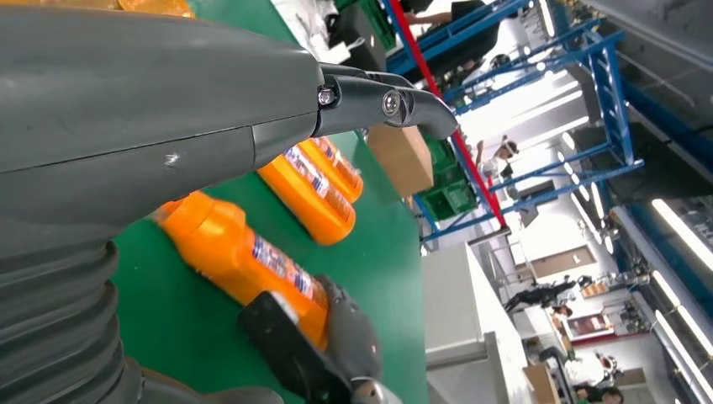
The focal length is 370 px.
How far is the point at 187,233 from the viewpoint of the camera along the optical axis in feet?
1.155
